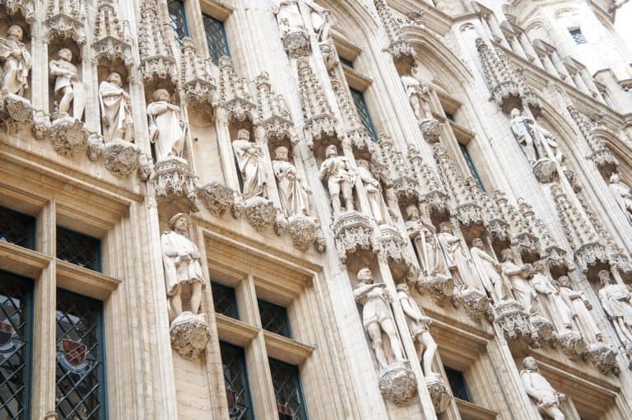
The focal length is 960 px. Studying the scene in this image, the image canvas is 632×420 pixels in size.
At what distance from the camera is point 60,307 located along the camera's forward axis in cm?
1048

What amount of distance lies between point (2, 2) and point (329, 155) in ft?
16.3

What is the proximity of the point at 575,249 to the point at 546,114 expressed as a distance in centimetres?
677

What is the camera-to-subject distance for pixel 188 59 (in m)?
14.4

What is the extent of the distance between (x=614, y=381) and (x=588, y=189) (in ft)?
25.6

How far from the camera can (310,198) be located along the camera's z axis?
13.7 meters

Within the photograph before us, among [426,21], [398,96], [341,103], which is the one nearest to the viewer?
[341,103]

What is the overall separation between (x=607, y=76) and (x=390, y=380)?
2235 cm

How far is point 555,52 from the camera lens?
28922mm

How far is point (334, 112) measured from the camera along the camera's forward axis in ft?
49.4

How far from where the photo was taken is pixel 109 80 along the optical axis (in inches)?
502

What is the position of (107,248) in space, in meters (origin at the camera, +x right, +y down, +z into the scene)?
(-2.43, 0.44, 11.21)

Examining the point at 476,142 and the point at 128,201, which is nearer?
the point at 128,201

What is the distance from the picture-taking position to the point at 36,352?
9531mm

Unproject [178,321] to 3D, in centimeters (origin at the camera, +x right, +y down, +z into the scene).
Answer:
(-146, 119, 1027)

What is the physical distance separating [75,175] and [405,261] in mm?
4587

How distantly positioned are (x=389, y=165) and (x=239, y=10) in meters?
4.15

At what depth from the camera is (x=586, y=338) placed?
16.5m

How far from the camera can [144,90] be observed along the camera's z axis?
43.0 feet

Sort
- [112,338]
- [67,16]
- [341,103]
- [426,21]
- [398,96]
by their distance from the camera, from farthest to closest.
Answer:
[426,21]
[398,96]
[341,103]
[67,16]
[112,338]

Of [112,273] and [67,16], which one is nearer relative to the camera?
[112,273]

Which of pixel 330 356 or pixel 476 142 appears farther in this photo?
pixel 476 142

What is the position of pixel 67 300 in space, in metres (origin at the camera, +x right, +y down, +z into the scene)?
(-2.73, 0.99, 10.61)
